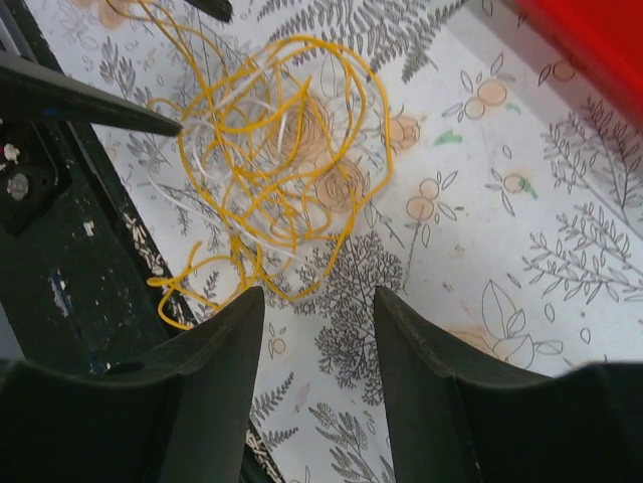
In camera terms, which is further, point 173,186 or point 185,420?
point 173,186

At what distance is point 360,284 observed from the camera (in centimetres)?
19.6

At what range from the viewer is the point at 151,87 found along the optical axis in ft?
0.835

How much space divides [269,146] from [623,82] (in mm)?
158

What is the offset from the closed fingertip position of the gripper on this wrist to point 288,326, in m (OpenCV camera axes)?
(-0.016, 0.023, 0.060)

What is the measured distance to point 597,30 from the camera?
0.135 m

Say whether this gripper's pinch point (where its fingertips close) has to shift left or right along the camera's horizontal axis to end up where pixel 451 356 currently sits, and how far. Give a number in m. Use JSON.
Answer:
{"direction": "right", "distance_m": 0.029}

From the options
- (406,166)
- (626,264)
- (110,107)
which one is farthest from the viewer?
(406,166)

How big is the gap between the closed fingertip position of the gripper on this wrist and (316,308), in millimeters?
56

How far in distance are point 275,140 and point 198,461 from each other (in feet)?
0.575

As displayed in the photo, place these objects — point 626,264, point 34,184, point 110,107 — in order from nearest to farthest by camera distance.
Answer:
point 110,107
point 626,264
point 34,184

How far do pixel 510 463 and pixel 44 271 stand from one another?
32.7cm

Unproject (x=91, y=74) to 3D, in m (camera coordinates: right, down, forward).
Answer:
(-0.163, -0.121, 0.276)

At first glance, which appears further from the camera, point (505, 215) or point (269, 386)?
point (269, 386)

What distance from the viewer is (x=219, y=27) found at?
23.7 centimetres

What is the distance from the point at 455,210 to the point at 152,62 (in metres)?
0.214

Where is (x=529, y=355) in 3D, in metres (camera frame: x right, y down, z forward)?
(0.089, 0.047, 0.167)

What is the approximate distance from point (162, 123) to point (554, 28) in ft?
0.498

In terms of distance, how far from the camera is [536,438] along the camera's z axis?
4.3cm

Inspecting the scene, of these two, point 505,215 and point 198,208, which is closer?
point 505,215

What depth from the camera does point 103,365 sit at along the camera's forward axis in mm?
260

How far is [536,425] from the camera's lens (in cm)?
4.3

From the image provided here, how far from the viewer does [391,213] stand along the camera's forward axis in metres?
0.192

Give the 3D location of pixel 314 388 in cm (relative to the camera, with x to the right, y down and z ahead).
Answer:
(-0.4, 7.3, 20.2)

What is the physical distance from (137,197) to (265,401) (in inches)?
5.95

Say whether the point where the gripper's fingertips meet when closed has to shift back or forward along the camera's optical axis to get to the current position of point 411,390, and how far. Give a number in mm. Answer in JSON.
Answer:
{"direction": "back", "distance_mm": 62}

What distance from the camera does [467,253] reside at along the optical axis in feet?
0.586
